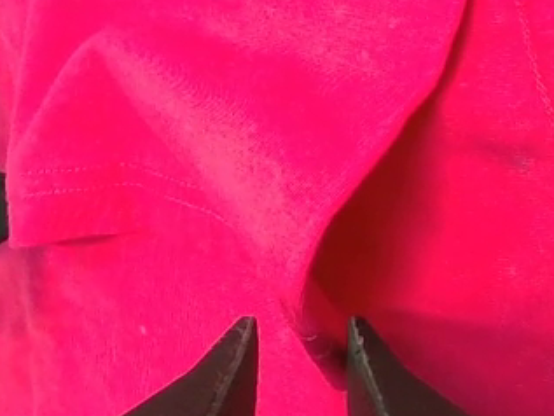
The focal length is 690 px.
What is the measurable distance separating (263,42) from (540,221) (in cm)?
8.0

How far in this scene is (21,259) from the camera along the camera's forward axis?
27.3 cm

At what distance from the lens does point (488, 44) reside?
0.450 ft

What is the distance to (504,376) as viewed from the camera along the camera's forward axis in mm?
142

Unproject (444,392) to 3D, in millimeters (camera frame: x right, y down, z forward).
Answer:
(38, 42, 152)

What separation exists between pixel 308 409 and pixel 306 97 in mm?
83

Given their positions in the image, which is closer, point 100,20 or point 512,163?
point 512,163

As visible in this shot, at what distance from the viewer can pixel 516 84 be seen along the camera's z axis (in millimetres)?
134

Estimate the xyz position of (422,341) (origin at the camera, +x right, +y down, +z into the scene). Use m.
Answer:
(0.033, 0.030, 0.153)

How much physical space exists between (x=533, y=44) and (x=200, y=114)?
0.076 metres

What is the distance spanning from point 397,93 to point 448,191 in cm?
2.3

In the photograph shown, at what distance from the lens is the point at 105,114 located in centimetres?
20.1

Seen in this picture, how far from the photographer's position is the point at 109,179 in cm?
21.2

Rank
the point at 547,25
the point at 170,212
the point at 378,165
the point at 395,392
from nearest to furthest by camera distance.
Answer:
the point at 395,392 → the point at 547,25 → the point at 378,165 → the point at 170,212

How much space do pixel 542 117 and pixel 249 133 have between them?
0.205 feet

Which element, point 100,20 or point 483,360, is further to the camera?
point 100,20

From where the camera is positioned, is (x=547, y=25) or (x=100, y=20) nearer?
(x=547, y=25)

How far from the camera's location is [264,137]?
0.503 feet

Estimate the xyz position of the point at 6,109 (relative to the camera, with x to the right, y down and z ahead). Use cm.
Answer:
(-10.4, -3.8, 27.0)

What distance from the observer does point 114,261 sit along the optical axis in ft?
0.756

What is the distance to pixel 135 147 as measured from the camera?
20.6 centimetres

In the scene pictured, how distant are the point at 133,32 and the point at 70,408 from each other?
0.150 meters

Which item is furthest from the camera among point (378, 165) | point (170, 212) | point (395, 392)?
point (170, 212)
